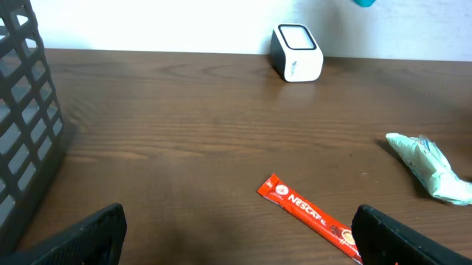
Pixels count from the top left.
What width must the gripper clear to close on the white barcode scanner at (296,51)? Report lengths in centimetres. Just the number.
11.7
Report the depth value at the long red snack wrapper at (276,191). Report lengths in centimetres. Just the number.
28.0
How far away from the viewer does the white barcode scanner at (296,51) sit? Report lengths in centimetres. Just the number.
48.2
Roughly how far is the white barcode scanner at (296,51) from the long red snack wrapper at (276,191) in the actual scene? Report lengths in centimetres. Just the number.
31.6
